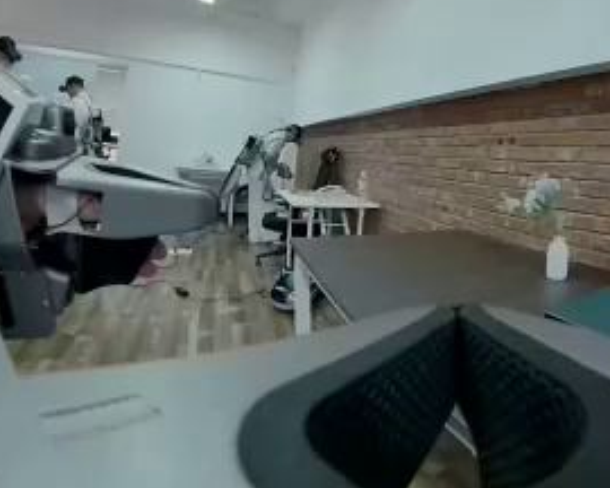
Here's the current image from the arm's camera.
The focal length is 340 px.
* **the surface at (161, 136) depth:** 17.2 ft
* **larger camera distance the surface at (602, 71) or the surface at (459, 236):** The surface at (459, 236)
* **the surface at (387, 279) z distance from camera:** 3.1 ft
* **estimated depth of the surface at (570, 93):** 2.7 ft
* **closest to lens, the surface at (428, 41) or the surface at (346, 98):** The surface at (428, 41)
